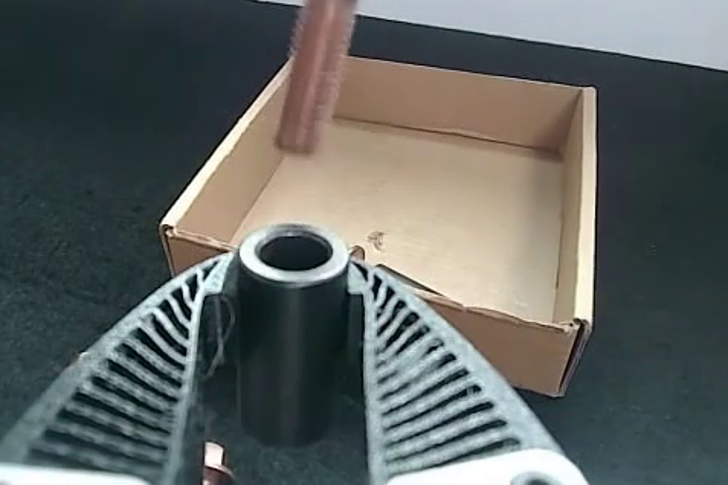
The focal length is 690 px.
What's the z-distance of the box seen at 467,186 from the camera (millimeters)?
The depth is 344 mm.
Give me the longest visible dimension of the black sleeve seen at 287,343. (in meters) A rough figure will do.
It's about 0.04 m long.
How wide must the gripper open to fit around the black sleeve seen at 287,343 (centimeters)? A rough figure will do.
My estimate is 2 cm.
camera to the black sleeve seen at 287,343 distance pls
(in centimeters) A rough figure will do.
It's 12 cm away.
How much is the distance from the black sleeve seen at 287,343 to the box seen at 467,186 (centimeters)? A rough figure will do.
approx 24 cm
